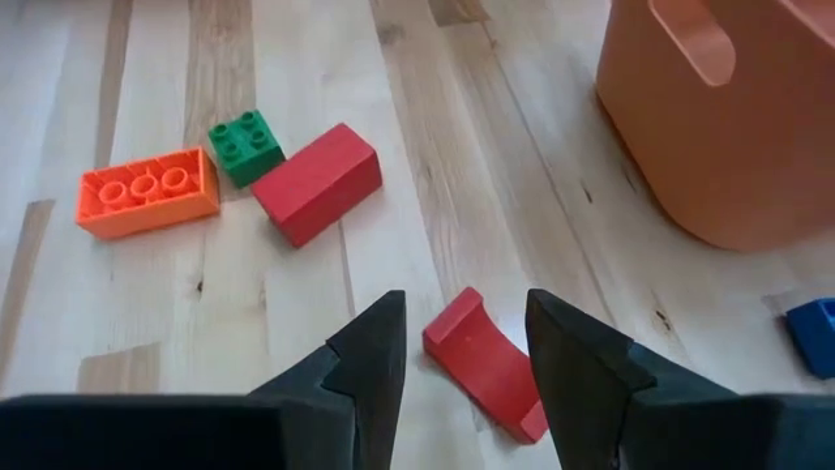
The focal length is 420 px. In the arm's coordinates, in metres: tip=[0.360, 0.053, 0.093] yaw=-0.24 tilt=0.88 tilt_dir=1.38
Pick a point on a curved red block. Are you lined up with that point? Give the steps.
Curved red block: at (485, 363)
Spot straight below the gripper: (455, 380)
Error right in the picture ≈ 0.014 m
Error up in the picture ≈ 0.007 m
Picture right, in the arm's axes = (cos(yaw), sin(yaw)) = (cos(-0.24), sin(-0.24)) = (0.971, -0.238)
Picture up, in the arm's axes = (-sin(yaw), cos(yaw)) = (0.238, 0.971)
Move = error right × picture right + error up × picture up = 0.014 × (0.971, -0.238) + 0.007 × (0.238, 0.971) = (0.015, 0.003) m
New position = tip + move = (0.360, 0.053) + (0.015, 0.003) = (0.375, 0.056) m
Length of the move = √(0.015² + 0.003²) = 0.015 m
Lined up (within 0.02 m)? 0.015 < 0.02, so yes
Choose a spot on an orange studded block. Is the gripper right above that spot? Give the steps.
Orange studded block: at (146, 192)
Spot straight below the gripper: (455, 380)
Error right in the picture ≈ -0.157 m
Error up in the picture ≈ 0.089 m
Picture right, in the arm's axes = (cos(yaw), sin(yaw)) = (cos(-0.24), sin(-0.24)) = (0.971, -0.238)
Picture up, in the arm's axes = (-sin(yaw), cos(yaw)) = (0.238, 0.971)
Move = error right × picture right + error up × picture up = -0.157 × (0.971, -0.238) + 0.089 × (0.238, 0.971) = (-0.131, 0.124) m
New position = tip + move = (0.360, 0.053) + (-0.131, 0.124) = (0.229, 0.177) m
Length of the move = √((-0.131)² + 0.124²) = 0.180 m
Lined up (within 0.02 m)? 0.180 ≥ 0.02, so no
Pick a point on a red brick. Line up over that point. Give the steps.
Red brick: at (318, 183)
Spot straight below the gripper: (455, 380)
Error right in the picture ≈ -0.065 m
Error up in the picture ≈ 0.089 m
Picture right, in the arm's axes = (cos(yaw), sin(yaw)) = (cos(-0.24), sin(-0.24)) = (0.971, -0.238)
Picture up, in the arm's axes = (-sin(yaw), cos(yaw)) = (0.238, 0.971)
Move = error right × picture right + error up × picture up = -0.065 × (0.971, -0.238) + 0.089 × (0.238, 0.971) = (-0.042, 0.102) m
New position = tip + move = (0.360, 0.053) + (-0.042, 0.102) = (0.318, 0.155) m
Length of the move = √((-0.042)² + 0.102²) = 0.110 m
Already lined up (within 0.02 m)? 0.110 ≥ 0.02, so no
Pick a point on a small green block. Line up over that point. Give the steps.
Small green block: at (244, 145)
Spot straight below the gripper: (455, 380)
Error right in the picture ≈ -0.113 m
Error up in the picture ≈ 0.123 m
Picture right, in the arm's axes = (cos(yaw), sin(yaw)) = (cos(-0.24), sin(-0.24)) = (0.971, -0.238)
Picture up, in the arm's axes = (-sin(yaw), cos(yaw)) = (0.238, 0.971)
Move = error right × picture right + error up × picture up = -0.113 × (0.971, -0.238) + 0.123 × (0.238, 0.971) = (-0.080, 0.146) m
New position = tip + move = (0.360, 0.053) + (-0.080, 0.146) = (0.280, 0.199) m
Length of the move = √((-0.080)² + 0.146²) = 0.166 m
Already lined up (within 0.02 m)? 0.166 ≥ 0.02, so no
